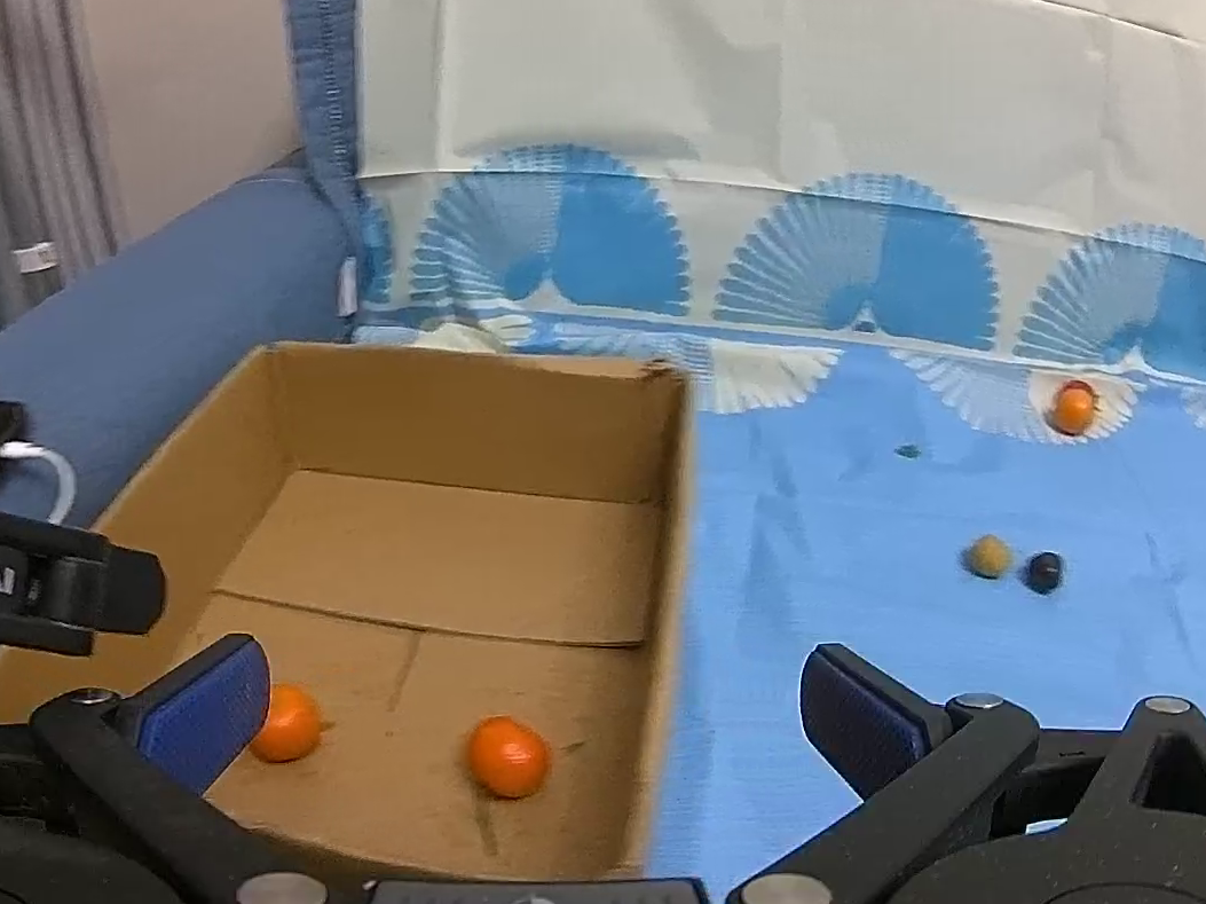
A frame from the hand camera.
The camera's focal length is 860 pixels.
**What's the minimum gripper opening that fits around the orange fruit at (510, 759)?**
3.9 cm

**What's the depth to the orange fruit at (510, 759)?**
36.2 cm

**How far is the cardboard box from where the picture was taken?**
53.9 cm

